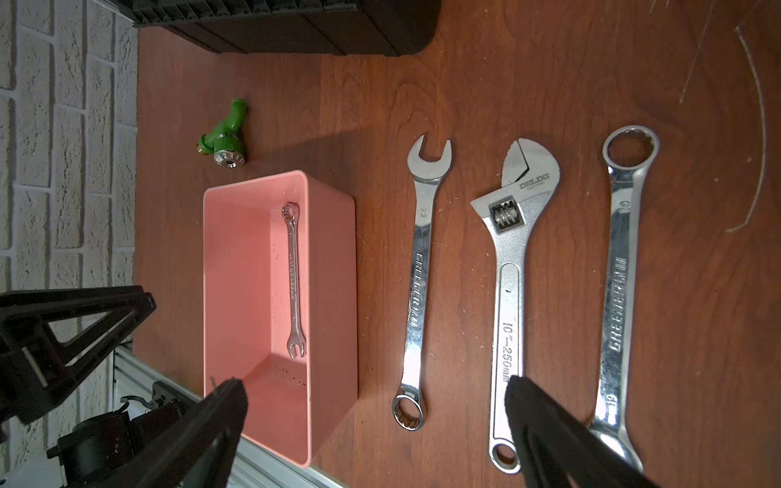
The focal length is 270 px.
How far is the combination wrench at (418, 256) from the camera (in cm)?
23.9
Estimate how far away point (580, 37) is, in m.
0.200
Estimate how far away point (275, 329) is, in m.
0.358
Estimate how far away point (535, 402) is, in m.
0.080
